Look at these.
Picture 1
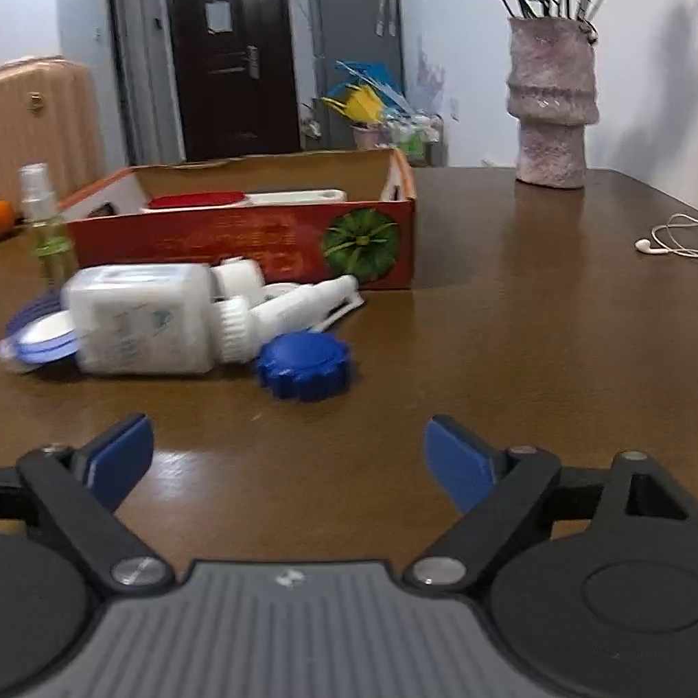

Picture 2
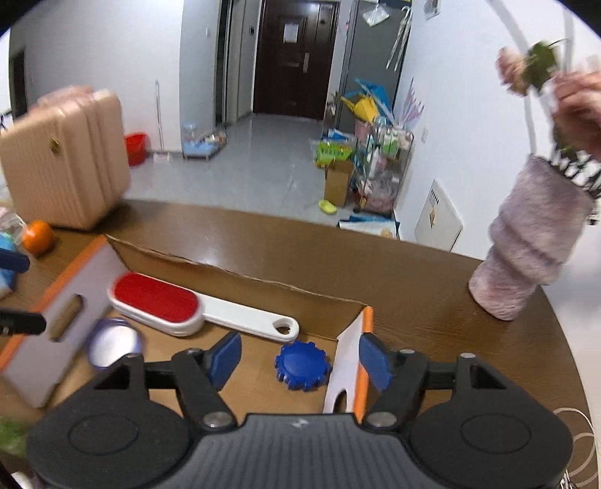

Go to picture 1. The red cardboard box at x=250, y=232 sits three hundred seventy-two millimetres from the camera.
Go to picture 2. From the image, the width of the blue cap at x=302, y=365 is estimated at fifty-five millimetres.
